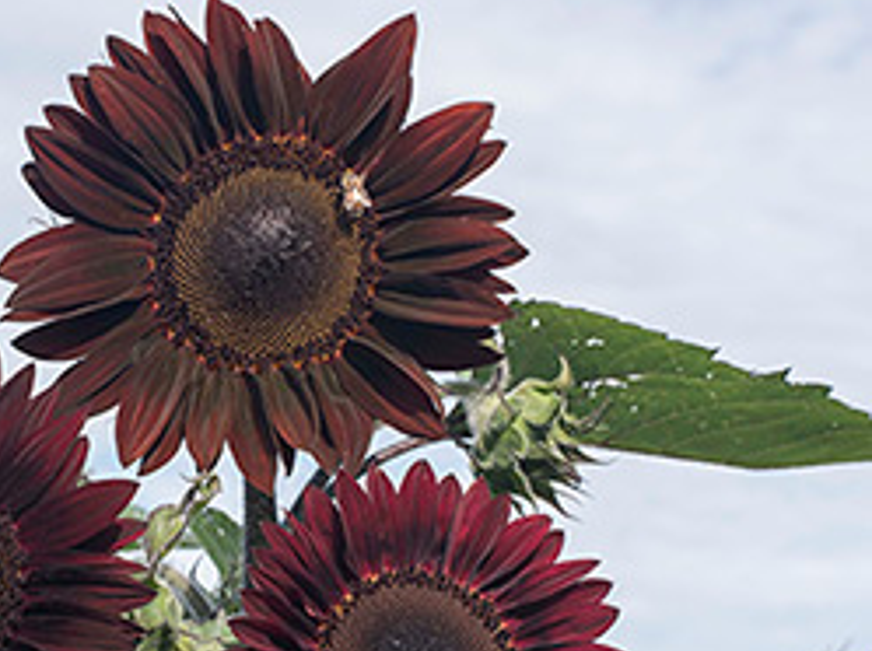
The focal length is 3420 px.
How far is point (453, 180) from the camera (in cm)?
99.1
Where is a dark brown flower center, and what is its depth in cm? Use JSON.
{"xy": [264, 257], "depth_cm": 97.9}
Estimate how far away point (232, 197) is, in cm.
99.0
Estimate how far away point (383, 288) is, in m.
0.993
